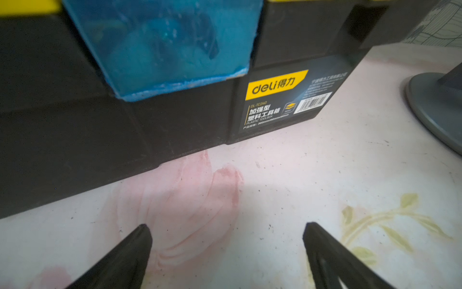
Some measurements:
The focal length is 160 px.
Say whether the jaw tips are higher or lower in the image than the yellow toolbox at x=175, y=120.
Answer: Lower.
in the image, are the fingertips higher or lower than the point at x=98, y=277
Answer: Higher.
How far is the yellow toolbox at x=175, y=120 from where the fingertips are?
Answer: Roughly 7.7 cm.
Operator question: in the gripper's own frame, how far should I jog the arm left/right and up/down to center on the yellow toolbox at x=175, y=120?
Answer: Left by 3.8 cm; up by 4.8 cm.
